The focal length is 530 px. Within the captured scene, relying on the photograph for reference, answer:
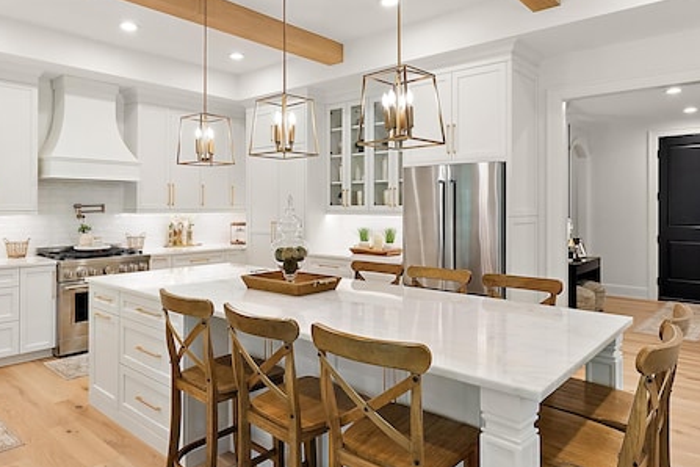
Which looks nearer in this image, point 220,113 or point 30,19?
point 30,19

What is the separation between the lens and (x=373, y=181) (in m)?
5.48

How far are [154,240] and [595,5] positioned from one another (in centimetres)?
489

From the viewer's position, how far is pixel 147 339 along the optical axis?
293 cm

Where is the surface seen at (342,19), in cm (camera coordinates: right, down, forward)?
(-7, -182, 439)

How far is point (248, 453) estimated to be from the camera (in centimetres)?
215

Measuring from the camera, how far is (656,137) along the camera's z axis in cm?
763

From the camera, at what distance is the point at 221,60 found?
5.38 meters

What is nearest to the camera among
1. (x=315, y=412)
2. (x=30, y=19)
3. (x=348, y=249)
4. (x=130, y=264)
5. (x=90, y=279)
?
(x=315, y=412)

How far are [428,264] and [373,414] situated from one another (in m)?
3.12

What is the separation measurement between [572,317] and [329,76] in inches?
141

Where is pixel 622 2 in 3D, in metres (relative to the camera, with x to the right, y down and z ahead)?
(1.80, -1.54, 3.57)

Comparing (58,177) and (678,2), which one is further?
(58,177)

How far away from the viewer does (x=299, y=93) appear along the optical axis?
567 cm

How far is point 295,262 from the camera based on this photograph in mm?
2951

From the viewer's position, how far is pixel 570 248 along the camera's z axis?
6.67 meters

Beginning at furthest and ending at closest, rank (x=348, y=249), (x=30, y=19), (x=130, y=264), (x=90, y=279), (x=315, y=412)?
(x=348, y=249), (x=130, y=264), (x=30, y=19), (x=90, y=279), (x=315, y=412)

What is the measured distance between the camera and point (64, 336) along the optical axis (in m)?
4.61

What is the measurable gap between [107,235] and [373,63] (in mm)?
3343

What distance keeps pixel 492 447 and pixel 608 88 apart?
3769 millimetres

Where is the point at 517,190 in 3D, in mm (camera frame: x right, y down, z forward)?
(1373, -365, 4482)

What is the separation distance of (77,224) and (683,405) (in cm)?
540

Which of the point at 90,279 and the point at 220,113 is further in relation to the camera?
the point at 220,113
